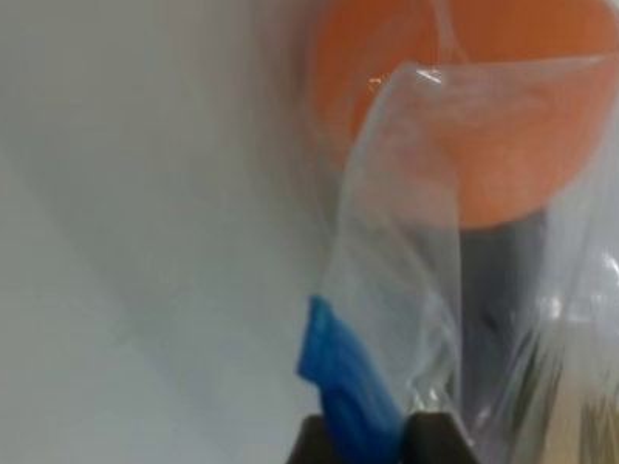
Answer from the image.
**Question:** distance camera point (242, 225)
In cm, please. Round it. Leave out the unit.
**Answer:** 21

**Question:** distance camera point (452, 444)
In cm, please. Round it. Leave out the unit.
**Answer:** 11

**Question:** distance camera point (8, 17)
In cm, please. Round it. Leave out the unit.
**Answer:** 17

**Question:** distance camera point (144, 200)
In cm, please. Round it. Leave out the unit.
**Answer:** 19

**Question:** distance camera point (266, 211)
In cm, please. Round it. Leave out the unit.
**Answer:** 22

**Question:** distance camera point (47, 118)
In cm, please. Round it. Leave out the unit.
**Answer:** 18

